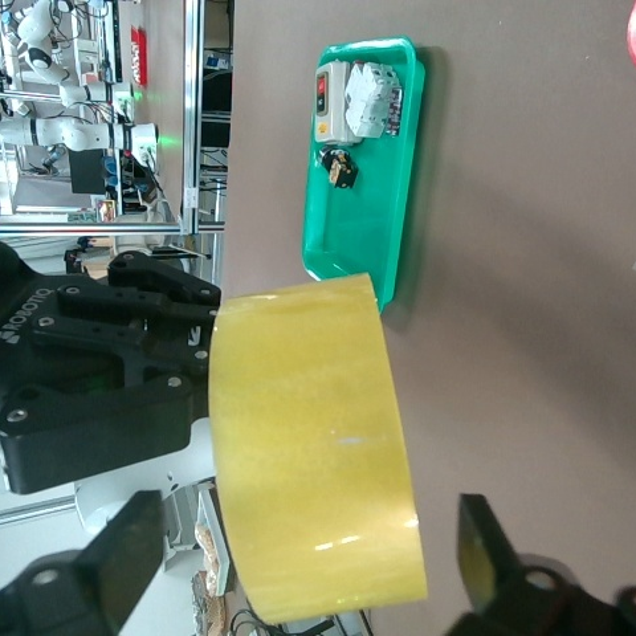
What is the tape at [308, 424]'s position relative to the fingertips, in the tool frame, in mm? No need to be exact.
0 millimeters left, 36 millimeters up and 27 millimeters back
